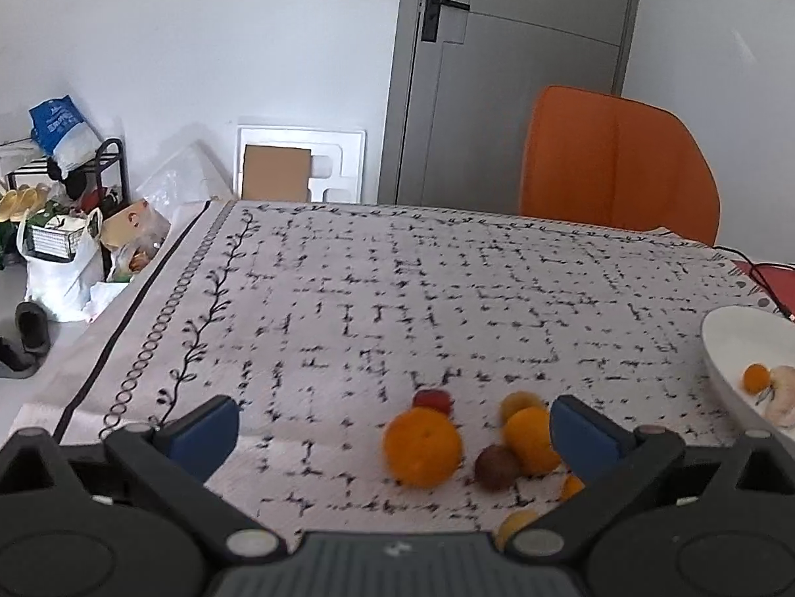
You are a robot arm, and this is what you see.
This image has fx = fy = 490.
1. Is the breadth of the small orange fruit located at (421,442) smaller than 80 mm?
yes
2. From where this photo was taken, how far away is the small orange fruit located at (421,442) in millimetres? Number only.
237
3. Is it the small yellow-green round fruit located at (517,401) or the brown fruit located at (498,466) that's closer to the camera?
brown fruit
